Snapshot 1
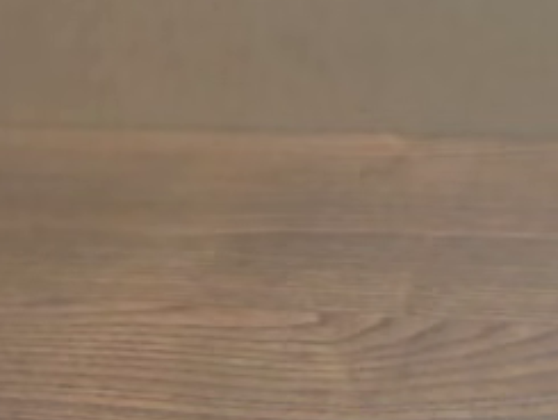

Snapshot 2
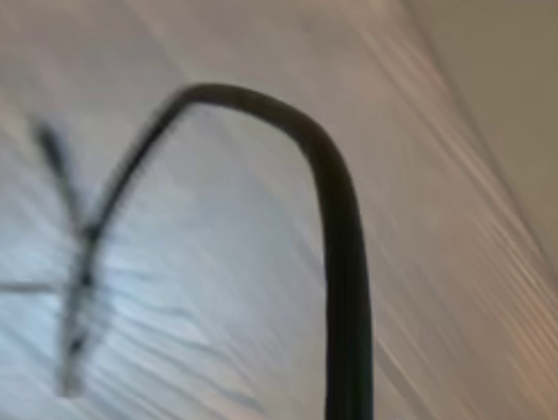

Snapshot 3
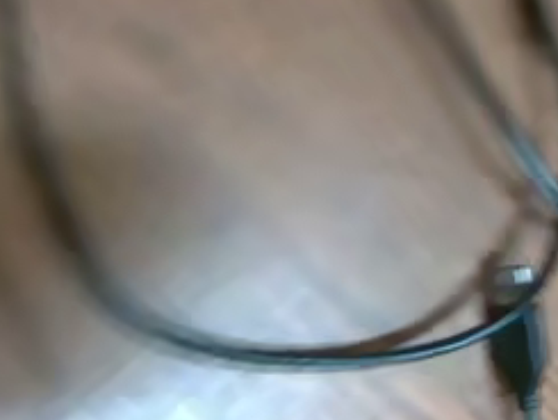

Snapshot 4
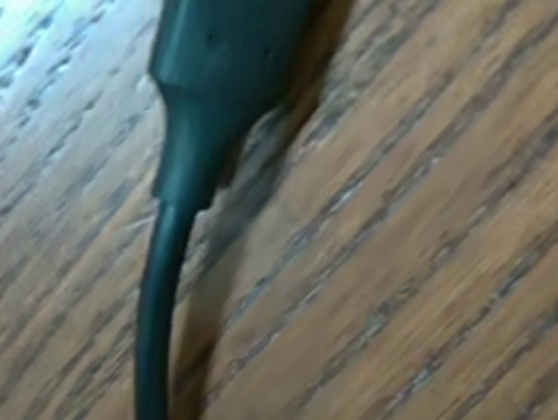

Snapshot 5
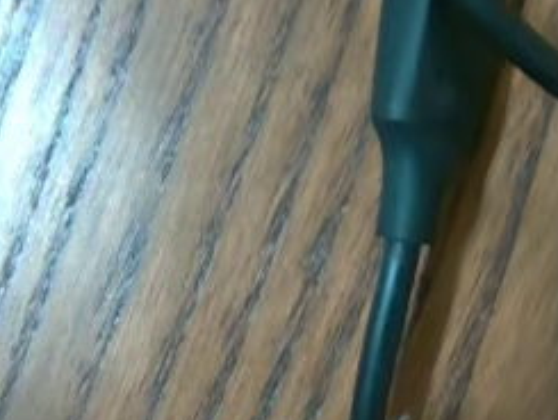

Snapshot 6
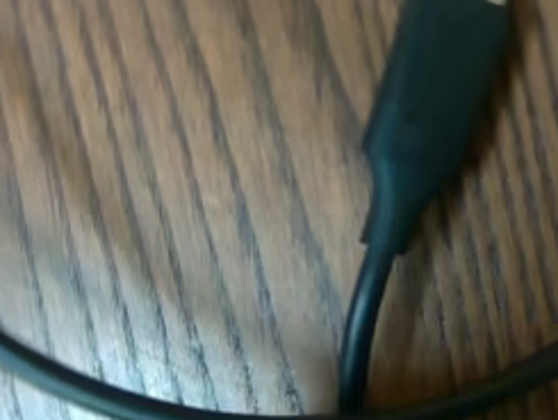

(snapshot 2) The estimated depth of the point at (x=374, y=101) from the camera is 52 cm.
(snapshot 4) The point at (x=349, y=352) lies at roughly 9 cm from the camera.
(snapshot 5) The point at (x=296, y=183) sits 9 cm from the camera.
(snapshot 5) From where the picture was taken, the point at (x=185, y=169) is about 9 cm away.
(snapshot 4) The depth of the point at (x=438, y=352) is 9 cm.
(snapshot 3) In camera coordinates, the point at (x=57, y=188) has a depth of 19 cm.
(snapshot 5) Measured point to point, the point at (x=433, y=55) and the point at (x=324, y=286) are 3 cm apart.
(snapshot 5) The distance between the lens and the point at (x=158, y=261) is 9 cm.
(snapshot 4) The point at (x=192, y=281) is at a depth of 9 cm.
